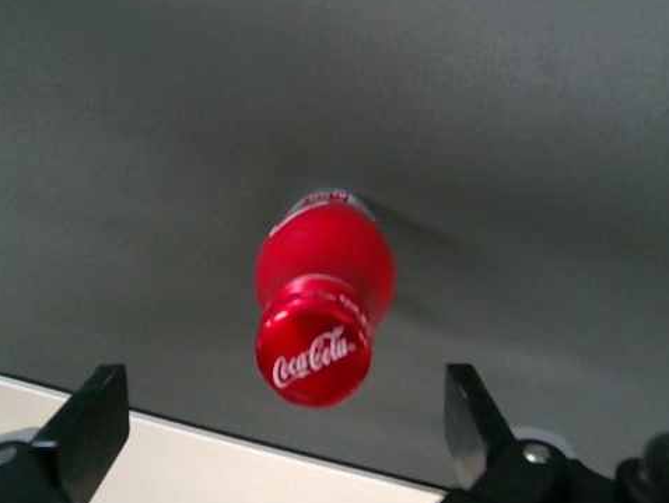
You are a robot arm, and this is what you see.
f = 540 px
<question>Is the bottle at (x=325, y=268) positioned to the left or right of the gripper in this frame?</question>
<answer>Relative to my fingers, the bottle at (x=325, y=268) is on my right.</answer>
<question>How far is the bottle at (x=325, y=268) displaced vertically from the end effector's aim, in the end effector frame? Answer in m.</question>
<answer>For the arm to point straight at the bottle at (x=325, y=268), its up/down shift in the gripper's own frame is 0.031 m up.</answer>
